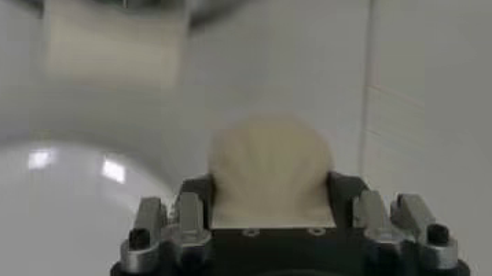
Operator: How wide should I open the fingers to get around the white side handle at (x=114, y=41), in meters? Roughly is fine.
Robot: 0.05 meters
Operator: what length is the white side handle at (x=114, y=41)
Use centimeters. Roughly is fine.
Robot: 8 centimeters
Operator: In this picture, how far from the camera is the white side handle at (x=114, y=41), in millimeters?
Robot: 274 millimeters
